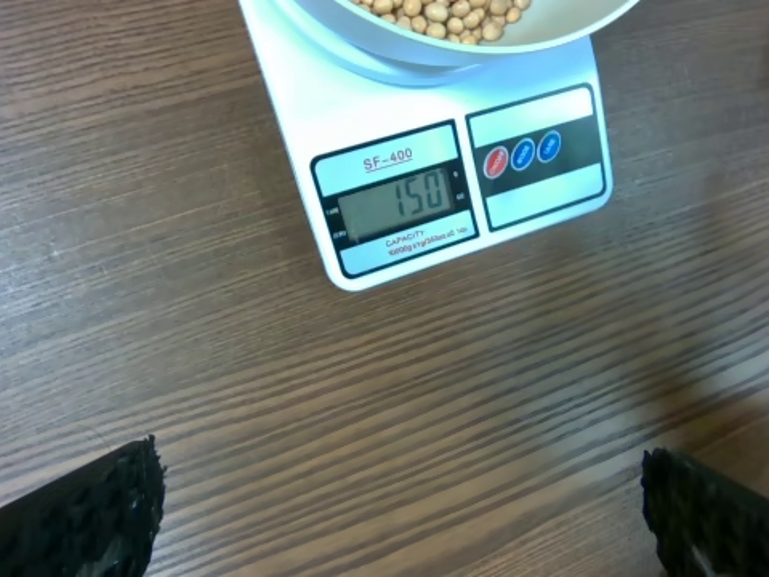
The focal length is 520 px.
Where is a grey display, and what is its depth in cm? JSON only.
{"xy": [409, 199], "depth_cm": 23.5}
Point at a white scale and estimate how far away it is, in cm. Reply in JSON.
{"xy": [444, 167], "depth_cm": 23.6}
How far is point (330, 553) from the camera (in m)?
0.26
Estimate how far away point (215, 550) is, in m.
0.25
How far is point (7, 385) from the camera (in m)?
0.22
